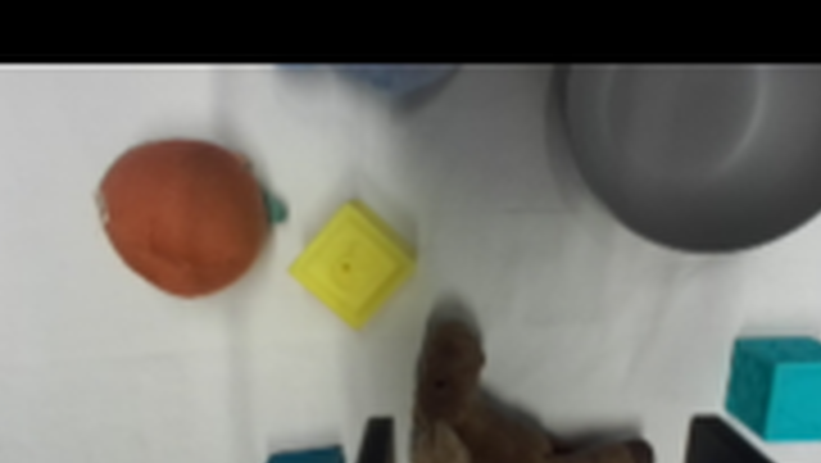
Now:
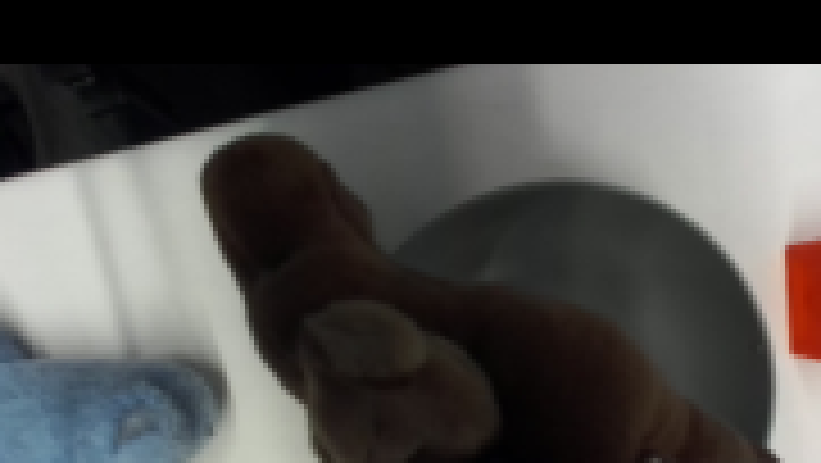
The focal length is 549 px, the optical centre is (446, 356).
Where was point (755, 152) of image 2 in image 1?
out of view
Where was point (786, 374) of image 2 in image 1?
out of view
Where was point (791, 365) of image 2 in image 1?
out of view
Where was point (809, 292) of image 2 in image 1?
out of view
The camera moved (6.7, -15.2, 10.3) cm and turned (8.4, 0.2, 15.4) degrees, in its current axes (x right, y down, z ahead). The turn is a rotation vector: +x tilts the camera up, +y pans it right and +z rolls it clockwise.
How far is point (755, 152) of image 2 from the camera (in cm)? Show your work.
Match in image 1: out of view, so can't triangulate
Depth by eye: about 26.1 cm
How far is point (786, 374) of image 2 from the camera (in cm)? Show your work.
Match in image 1: out of view, so can't triangulate
Depth by eye: about 28.0 cm
